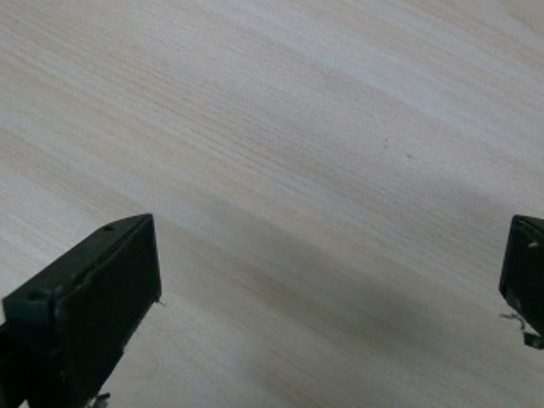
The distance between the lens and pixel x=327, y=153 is 136 millimeters.
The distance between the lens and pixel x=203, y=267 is 134 millimeters.
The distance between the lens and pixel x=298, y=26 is 146 millimeters.
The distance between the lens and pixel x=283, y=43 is 145 millimeters.
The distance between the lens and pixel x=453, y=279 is 125 millimeters.
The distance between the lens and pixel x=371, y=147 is 135 millimeters.
